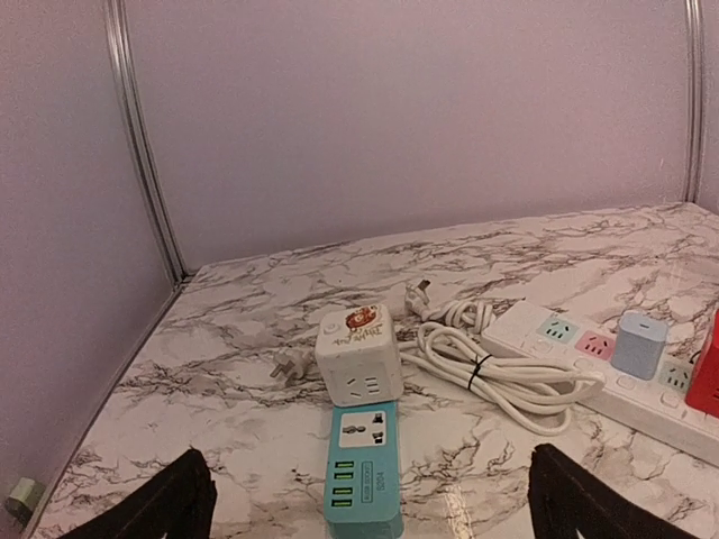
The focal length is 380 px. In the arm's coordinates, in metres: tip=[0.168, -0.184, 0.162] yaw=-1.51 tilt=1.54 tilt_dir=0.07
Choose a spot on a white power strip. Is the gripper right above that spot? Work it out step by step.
White power strip: at (649, 407)
Where the gripper would land: below the image
Error right in the image ≈ 0.197 m
Error up in the image ≈ 0.095 m
Image right, in the arm's axes = (cos(yaw), sin(yaw)) = (cos(-1.51), sin(-1.51)) = (0.061, -0.998)
Image up, in the arm's axes = (-sin(yaw), cos(yaw)) = (0.998, 0.061)
Move = error right × image right + error up × image up = 0.197 × (0.061, -0.998) + 0.095 × (0.998, 0.061) = (0.107, -0.191) m
Goal = tip + move = (0.168, -0.184) + (0.107, -0.191) = (0.275, -0.375) m
Distance to move = √(0.107² + (-0.191)²) = 0.219 m
Lined up (within 0.02 m)? 0.219 ≥ 0.02, so no
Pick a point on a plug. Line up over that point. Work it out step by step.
Plug: at (293, 364)
Where the gripper would land: below the image
Error right in the image ≈ -0.094 m
Error up in the image ≈ 0.225 m
Image right, in the arm's axes = (cos(yaw), sin(yaw)) = (cos(-1.51), sin(-1.51)) = (0.061, -0.998)
Image up, in the arm's axes = (-sin(yaw), cos(yaw)) = (0.998, 0.061)
Move = error right × image right + error up × image up = -0.094 × (0.061, -0.998) + 0.225 × (0.998, 0.061) = (0.219, 0.108) m
Goal = tip + move = (0.168, -0.184) + (0.219, 0.108) = (0.387, -0.076) m
Distance to move = √(0.219² + 0.108²) = 0.244 m
Lined up before the move (within 0.02 m)? 0.244 ≥ 0.02, so no
